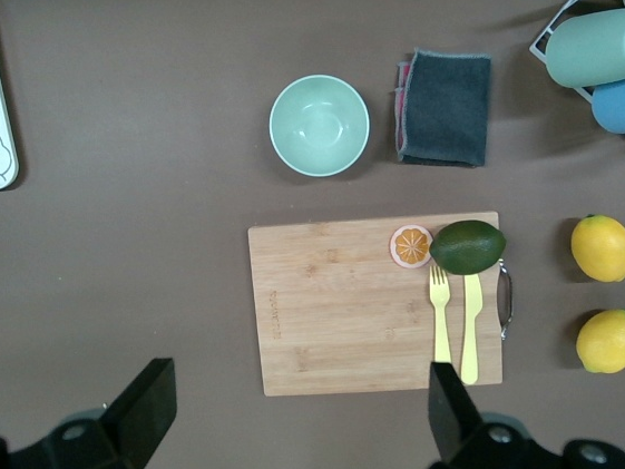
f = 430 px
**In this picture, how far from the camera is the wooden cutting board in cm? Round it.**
58

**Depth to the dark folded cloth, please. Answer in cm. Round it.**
54

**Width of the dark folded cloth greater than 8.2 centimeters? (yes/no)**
Yes

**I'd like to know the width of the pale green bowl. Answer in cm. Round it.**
12

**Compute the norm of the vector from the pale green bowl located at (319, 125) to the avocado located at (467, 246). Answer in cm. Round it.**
24

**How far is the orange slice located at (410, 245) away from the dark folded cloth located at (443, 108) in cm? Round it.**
18

